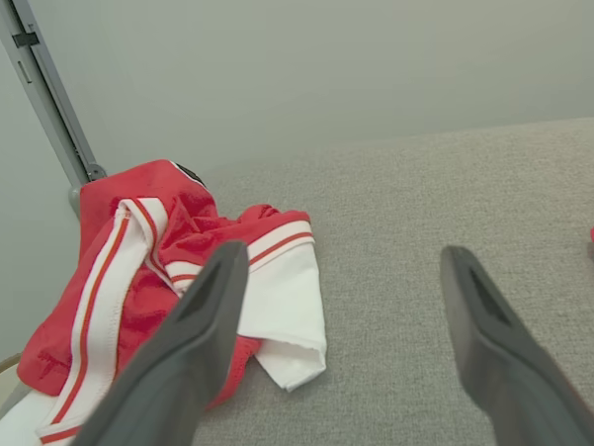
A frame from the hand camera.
Please tell me the depth of the point at (450, 208) as seen from the camera. [inches] Roughly is fine. Answer in JSON. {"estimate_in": 14}
Next: the point at (36, 8) or the point at (524, 290), which is closer to the camera? Answer in JSON. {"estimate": "point at (524, 290)"}
How far is the point at (383, 26) from me, looking through this camera? [inches] Roughly is fine. Answer in JSON. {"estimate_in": 31}
If you measured from the camera, would the point at (43, 90) or the point at (1, 243) be closer? Answer in JSON. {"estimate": "point at (1, 243)"}
Say how far the point at (383, 26) is from the point at (43, 90). [inches] Roughly is fine. Answer in JSON. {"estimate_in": 24}
does the point at (586, 171) sit further than 9 in away from the lens
Answer in JSON. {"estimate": true}
need distance the point at (524, 290) to the point at (36, 8)
[inches] Roughly is fine. Answer in JSON. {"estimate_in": 36}
